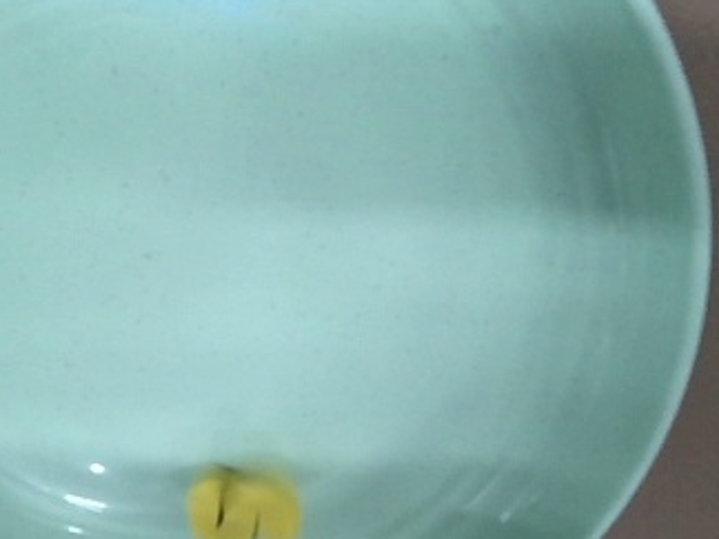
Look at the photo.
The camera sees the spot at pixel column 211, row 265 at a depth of 17.1 centimetres.
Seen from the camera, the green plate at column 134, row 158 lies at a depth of 16.1 centimetres.
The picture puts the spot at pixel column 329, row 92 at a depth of 16.0 centimetres.
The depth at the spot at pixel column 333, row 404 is 18.5 centimetres.
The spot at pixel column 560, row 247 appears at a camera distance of 17.1 centimetres.
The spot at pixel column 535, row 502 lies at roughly 18.3 centimetres from the camera.
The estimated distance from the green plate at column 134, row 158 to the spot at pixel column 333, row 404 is 6.7 centimetres.
